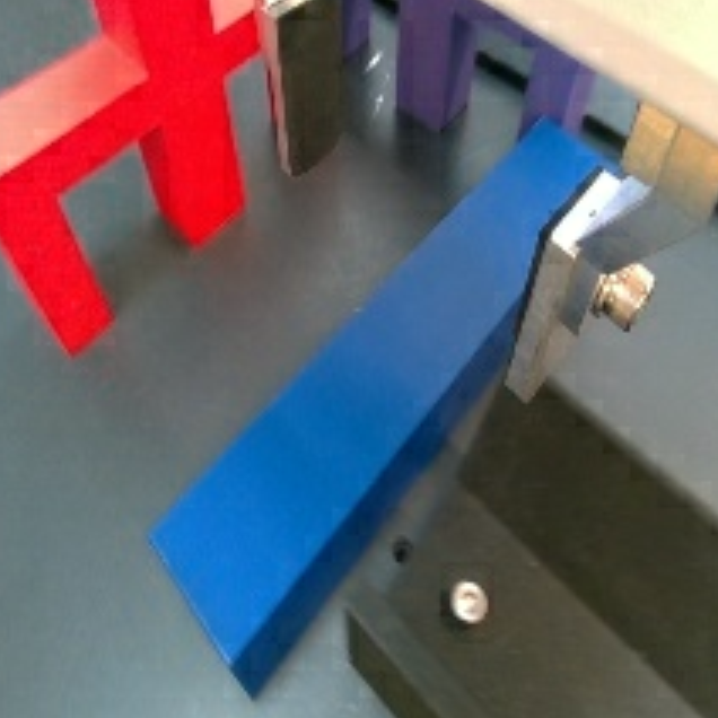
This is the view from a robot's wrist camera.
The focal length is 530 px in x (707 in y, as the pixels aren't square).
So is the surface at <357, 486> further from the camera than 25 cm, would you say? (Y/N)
N.
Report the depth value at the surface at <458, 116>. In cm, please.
About 28.6 cm.
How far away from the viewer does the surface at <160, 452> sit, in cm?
About 19.9 cm.
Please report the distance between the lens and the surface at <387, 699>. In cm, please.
About 15.2 cm.
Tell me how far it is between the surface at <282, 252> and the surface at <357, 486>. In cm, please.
About 11.5 cm.
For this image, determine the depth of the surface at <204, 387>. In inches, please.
About 8.3 in.
